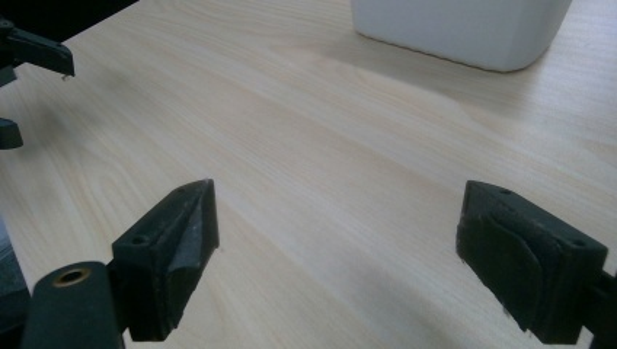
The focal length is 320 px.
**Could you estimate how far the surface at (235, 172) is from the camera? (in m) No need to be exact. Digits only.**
0.20

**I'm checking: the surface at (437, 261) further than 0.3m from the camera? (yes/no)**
no

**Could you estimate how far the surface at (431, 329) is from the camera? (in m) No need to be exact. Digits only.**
0.13

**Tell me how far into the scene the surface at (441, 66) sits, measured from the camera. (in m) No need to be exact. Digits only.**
0.22

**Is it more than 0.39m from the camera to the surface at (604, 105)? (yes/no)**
no

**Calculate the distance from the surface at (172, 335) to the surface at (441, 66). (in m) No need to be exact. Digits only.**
0.23

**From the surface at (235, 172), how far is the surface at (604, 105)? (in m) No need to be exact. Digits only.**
0.22

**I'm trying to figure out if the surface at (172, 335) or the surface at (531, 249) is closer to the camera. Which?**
surface at (531, 249)

